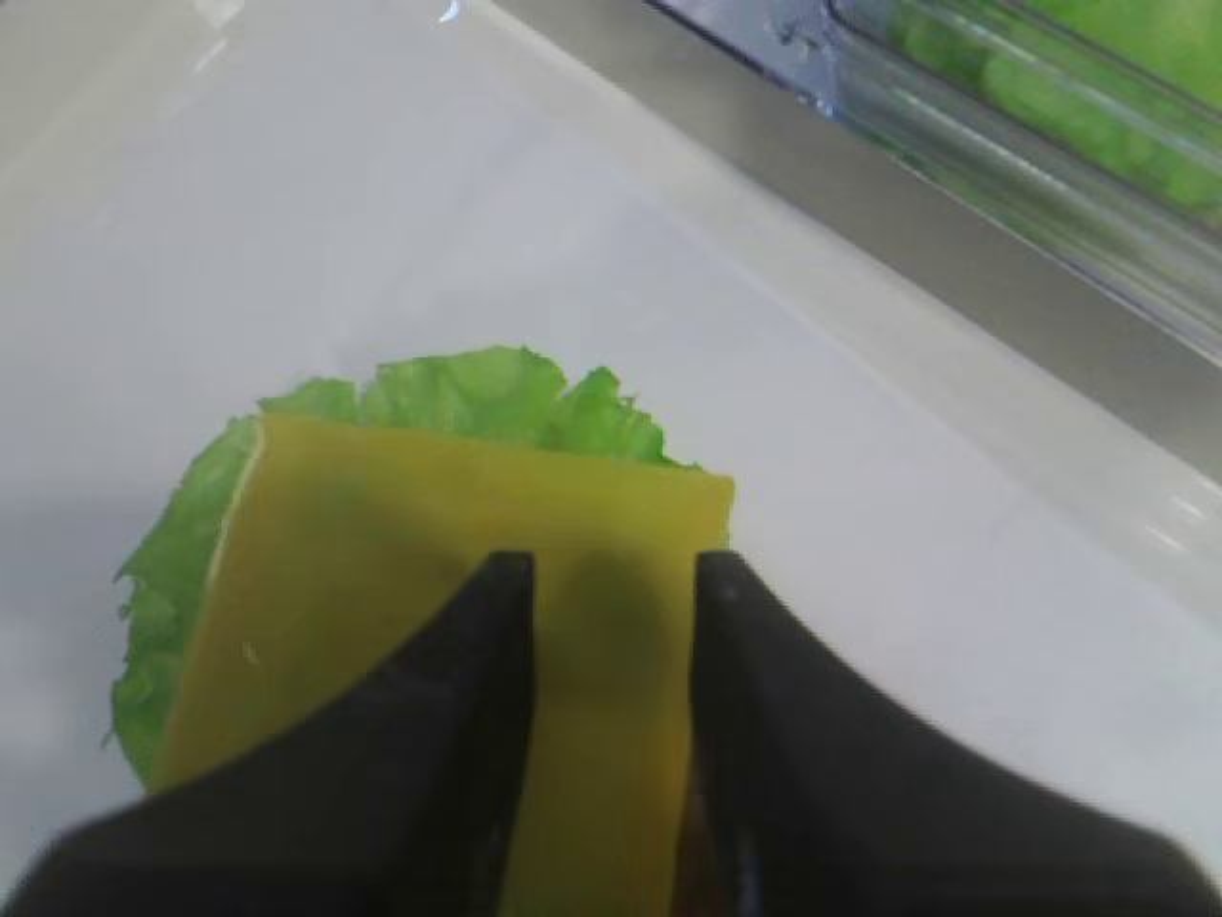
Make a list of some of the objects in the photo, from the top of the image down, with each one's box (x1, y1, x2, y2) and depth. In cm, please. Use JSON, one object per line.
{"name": "clear plastic container", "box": [768, 0, 1222, 361], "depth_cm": 16.3}
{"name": "green lettuce leaf", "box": [111, 348, 676, 783], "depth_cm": 18.5}

